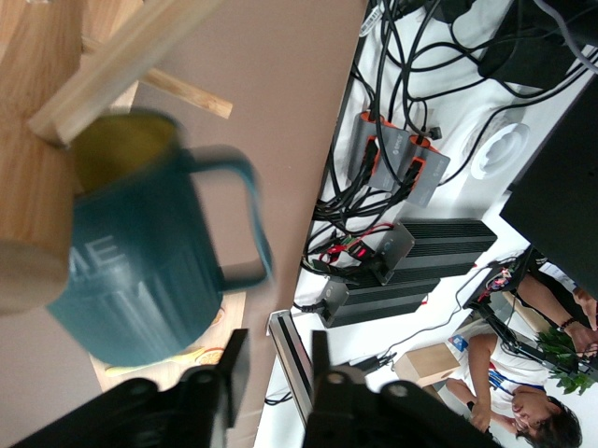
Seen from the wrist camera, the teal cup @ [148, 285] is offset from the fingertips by 0.050 meters left.
